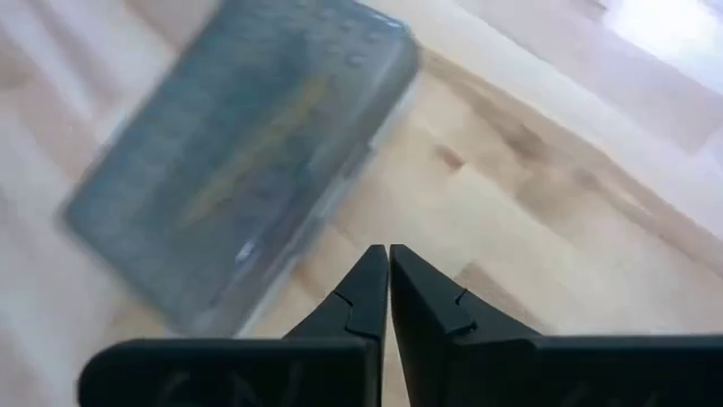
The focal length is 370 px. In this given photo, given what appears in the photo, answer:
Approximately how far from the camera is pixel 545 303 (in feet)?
0.68

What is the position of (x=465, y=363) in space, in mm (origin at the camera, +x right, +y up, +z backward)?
(16, -25, -56)

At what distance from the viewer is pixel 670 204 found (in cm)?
20.8

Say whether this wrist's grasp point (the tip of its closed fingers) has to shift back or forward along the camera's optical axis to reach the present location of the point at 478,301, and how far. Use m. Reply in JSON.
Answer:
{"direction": "back", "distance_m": 0.038}

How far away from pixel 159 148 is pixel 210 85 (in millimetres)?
46

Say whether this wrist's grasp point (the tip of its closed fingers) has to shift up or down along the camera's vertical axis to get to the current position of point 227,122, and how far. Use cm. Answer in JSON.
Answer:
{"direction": "up", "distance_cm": 6.2}

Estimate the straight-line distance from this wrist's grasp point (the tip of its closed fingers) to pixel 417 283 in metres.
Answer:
0.03

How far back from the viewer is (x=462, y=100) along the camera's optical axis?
0.24 meters

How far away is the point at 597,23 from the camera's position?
0.782 ft

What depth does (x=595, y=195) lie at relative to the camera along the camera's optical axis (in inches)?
8.49

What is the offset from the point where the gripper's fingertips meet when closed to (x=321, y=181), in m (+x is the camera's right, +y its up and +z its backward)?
(-0.032, 0.029, -0.089)

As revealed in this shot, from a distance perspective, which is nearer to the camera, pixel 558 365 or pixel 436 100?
pixel 558 365

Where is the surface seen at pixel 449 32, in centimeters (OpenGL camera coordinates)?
(6.2, 11.8, -25.5)

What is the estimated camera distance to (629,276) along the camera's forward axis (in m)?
0.20

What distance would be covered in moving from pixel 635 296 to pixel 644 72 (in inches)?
5.43

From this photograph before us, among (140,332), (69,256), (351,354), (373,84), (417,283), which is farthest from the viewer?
(69,256)

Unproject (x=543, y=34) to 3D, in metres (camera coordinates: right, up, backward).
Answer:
(0.122, 0.112, -0.243)

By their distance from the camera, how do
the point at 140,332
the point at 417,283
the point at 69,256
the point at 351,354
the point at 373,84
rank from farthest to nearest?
the point at 69,256 > the point at 140,332 > the point at 373,84 > the point at 417,283 > the point at 351,354

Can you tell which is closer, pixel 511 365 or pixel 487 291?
pixel 511 365

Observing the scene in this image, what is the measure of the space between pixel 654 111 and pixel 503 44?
10.0 centimetres

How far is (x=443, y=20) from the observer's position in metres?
0.26

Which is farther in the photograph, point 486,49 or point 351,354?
point 486,49

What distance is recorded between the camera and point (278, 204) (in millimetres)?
190

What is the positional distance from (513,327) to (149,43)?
34.2 cm

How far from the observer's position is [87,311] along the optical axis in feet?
0.82

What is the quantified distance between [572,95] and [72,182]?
1.178ft

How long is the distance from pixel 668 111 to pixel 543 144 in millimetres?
75
